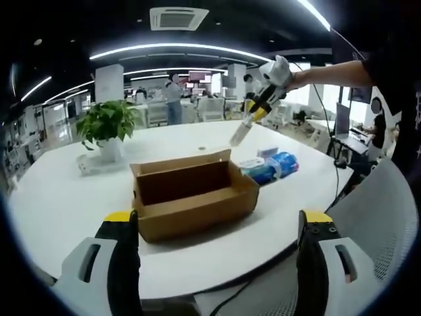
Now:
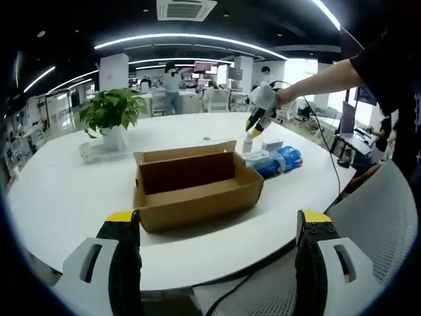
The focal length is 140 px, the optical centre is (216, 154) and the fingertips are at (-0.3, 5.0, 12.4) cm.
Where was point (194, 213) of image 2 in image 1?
[192, 222]
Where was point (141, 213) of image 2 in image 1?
[140, 223]
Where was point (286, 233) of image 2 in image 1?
[285, 238]
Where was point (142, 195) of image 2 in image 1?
[140, 206]
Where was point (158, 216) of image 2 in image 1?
[157, 227]
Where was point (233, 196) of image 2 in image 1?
[230, 204]
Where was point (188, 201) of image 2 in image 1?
[185, 210]
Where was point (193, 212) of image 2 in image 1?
[191, 222]
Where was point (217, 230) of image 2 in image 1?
[215, 237]
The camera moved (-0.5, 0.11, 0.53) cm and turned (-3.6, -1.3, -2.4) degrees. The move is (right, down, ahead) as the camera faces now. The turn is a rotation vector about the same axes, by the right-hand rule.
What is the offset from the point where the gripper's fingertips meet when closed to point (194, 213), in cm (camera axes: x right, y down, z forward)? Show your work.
Match in image 1: (192, 222)
Lens distortion: small
With the camera's turn undone = (192, 222) rotated by (3.6, 1.3, 2.4) degrees = (193, 210)
Disparity in y = 210 − 213 = -3 px, too small to triangulate
Depth by eye ≈ 27.4 cm
Right of the camera ≈ -4.6 cm
Down from the camera ≈ 12.5 cm
Offset = (right, down, depth) − fingertips = (-4.6, 12.5, 27.4) − (-0.3, 5.0, 12.4) = (-4.3, 7.5, 15.0) cm
Between the fingers? no
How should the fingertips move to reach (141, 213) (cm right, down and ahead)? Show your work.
Match in image 1: (140, 223)
Lens distortion: too large to triangulate
Depth by eye ≈ 22.2 cm
Right of the camera ≈ -14.2 cm
Down from the camera ≈ 11.3 cm
Offset = (right, down, depth) − fingertips = (-14.2, 11.3, 22.2) − (-0.3, 5.0, 12.4) = (-13.9, 6.3, 9.8) cm
Between the fingers? no
